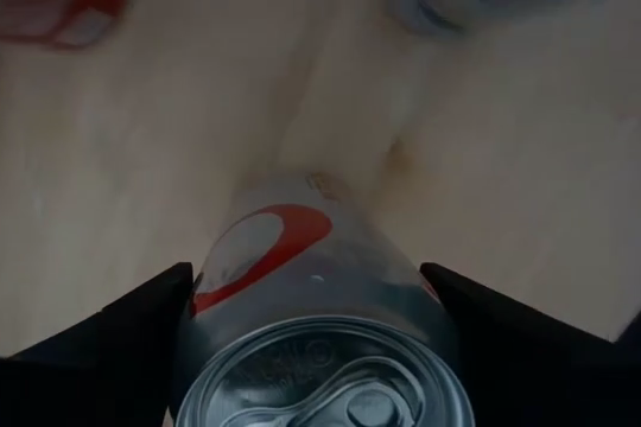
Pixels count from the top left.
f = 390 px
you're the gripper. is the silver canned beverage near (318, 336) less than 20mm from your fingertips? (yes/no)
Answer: No.
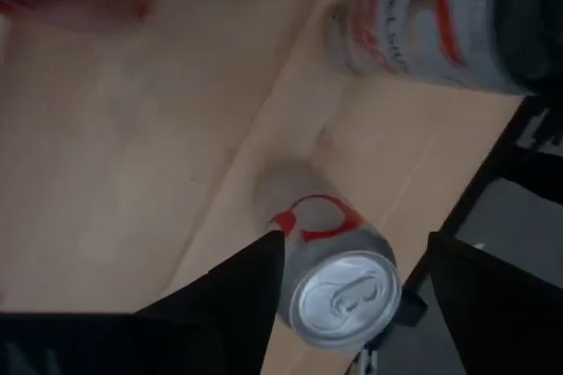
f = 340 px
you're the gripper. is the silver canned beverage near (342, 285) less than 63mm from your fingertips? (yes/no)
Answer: Yes.
